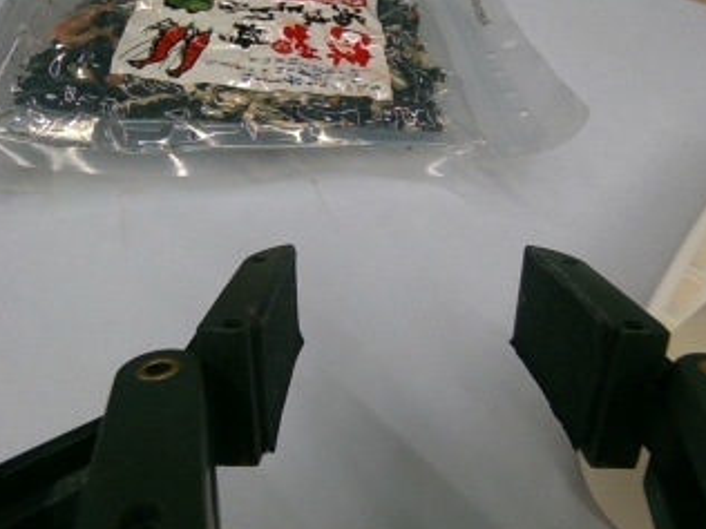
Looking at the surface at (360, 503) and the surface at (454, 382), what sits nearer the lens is the surface at (360, 503).
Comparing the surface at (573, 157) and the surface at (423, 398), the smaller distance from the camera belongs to the surface at (423, 398).
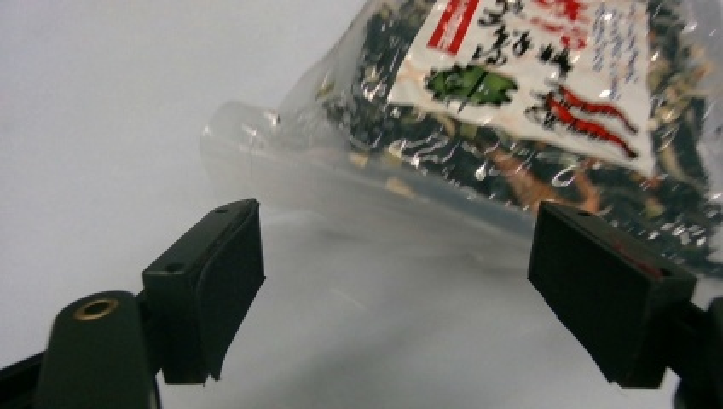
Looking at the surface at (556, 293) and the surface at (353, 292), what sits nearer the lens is the surface at (556, 293).
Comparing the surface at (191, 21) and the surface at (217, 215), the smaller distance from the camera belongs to the surface at (217, 215).
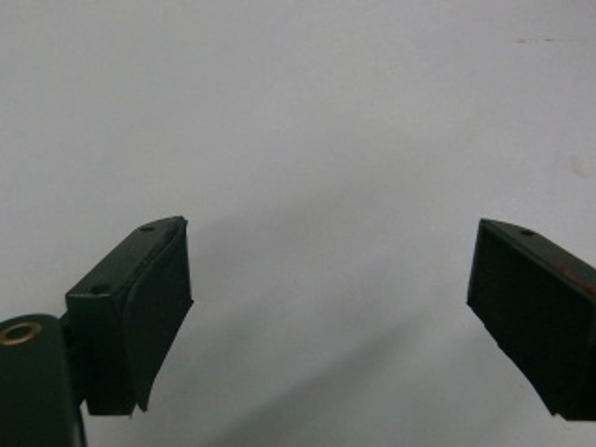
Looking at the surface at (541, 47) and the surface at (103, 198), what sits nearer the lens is the surface at (103, 198).
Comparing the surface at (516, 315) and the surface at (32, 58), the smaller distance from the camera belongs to the surface at (516, 315).
